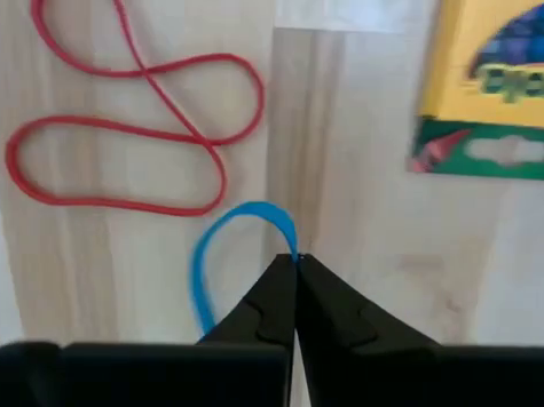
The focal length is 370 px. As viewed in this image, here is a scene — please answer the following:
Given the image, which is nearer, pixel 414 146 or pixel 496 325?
pixel 414 146

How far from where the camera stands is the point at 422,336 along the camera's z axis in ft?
0.203

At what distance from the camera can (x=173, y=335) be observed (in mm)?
142

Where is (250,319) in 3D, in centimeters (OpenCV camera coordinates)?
(-0.4, 2.0, 6.5)

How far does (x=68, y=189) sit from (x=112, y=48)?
0.048 meters

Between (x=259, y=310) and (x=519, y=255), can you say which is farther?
(x=519, y=255)

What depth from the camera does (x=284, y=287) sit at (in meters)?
0.081

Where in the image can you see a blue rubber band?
(197, 276)

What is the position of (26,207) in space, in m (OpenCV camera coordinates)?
(-0.083, 0.001, 0.121)

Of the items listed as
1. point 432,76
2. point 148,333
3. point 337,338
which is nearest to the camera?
point 337,338

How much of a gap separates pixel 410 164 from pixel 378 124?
18mm

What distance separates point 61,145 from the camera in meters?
0.116

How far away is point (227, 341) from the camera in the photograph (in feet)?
0.189

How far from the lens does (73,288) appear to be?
0.433ft

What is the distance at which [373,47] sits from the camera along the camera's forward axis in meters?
0.116

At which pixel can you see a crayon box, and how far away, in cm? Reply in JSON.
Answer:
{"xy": [533, 90], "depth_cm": 11.4}

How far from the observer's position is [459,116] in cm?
11.5

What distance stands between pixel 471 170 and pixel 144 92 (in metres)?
0.112

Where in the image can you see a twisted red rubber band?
(120, 134)

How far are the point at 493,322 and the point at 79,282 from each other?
163 millimetres
